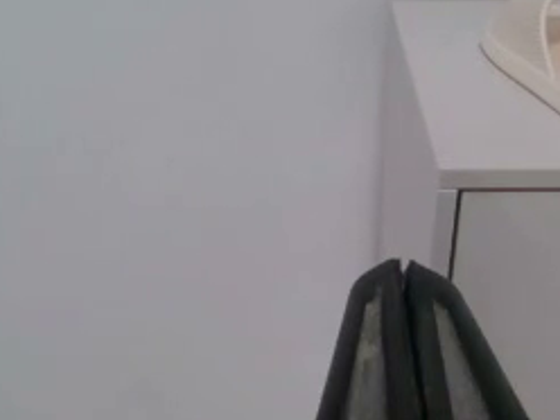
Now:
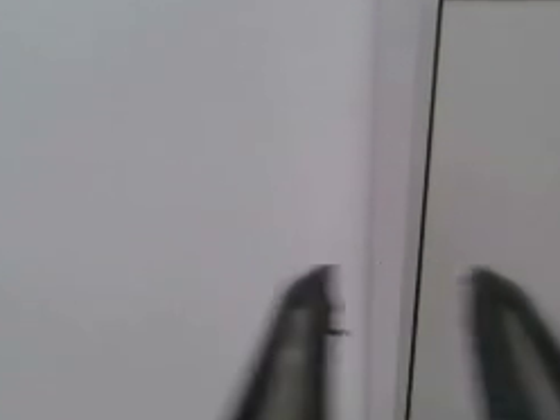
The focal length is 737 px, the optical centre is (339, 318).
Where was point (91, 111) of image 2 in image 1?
[84, 215]
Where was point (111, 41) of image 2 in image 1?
[105, 148]
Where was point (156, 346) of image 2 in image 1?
out of view
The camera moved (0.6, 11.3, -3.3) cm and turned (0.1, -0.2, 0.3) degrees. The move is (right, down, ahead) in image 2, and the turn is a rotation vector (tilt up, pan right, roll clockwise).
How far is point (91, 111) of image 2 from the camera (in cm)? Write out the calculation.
Match in image 1: (84, 215)
Lens distortion: small
Corrected for the turn = (84, 215) rotated by (-0.1, 0.2, -0.3) degrees = (86, 218)
Disparity in y = 218 − 111 = 107 px
Pixels from centre = 218 − 318 = -100 px
Depth = (focal length × move down − pixels from centre × move ahead) / disparity = (737 × 11.3 − (-100) × (-3.3)) / 107 = (8328.1 − 330) / 107 = 7998.1 / 107 = 74.7 cm
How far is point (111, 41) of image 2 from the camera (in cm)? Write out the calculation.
Match in image 1: (105, 148)
Lens distortion: small
Corrected for the turn = (105, 148) rotated by (-0.1, 0.2, -0.3) degrees = (107, 151)
Disparity in y = 151 − 41 = 110 px
Pixels from centre = 151 − 318 = -167 px
Depth = (focal length × move down − pixels from centre × move ahead) / disparity = (737 × 11.3 − (-167) × (-3.3)) / 110 = (8328.1 − 551.1) / 110 = 7777 / 110 = 70.7 cm
